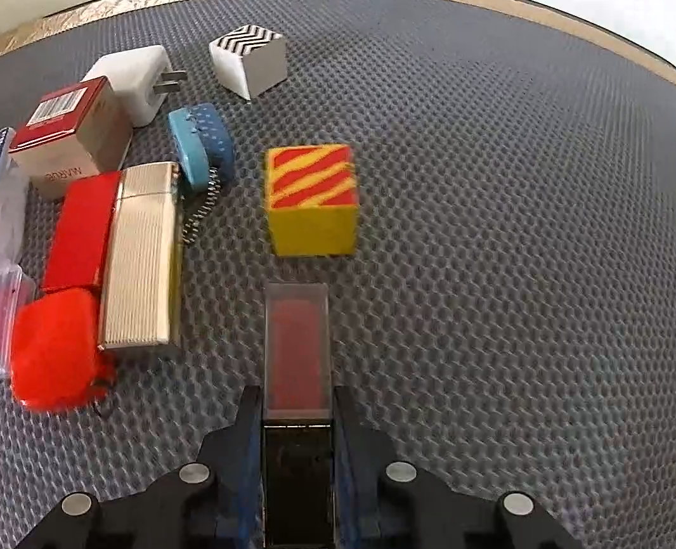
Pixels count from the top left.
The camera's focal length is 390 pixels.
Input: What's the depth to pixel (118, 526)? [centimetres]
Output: 5.8
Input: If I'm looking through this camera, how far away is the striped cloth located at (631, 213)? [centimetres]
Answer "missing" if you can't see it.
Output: missing
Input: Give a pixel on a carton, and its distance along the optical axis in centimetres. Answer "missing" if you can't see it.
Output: (71, 137), 13.1 centimeters
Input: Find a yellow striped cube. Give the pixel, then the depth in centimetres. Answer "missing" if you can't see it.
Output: (311, 198), 12.6 centimeters
